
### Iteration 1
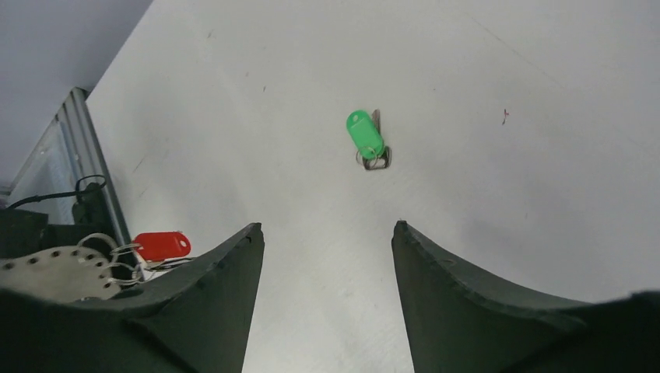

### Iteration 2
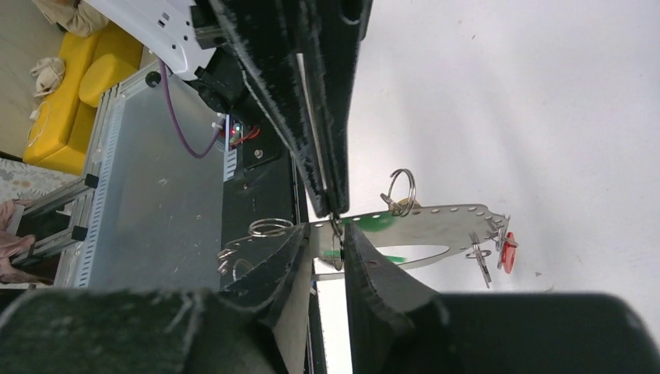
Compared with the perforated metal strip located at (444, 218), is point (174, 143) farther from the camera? Yes
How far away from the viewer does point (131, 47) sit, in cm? 243.6
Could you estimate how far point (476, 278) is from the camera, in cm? 33.4
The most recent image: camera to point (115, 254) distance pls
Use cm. 62.8
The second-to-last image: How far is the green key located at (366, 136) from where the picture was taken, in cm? 28.5
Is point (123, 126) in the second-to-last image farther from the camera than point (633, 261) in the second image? Yes
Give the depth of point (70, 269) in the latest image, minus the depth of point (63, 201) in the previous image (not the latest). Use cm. 14.1
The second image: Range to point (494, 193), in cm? 35.5
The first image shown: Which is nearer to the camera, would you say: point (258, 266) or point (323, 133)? point (258, 266)
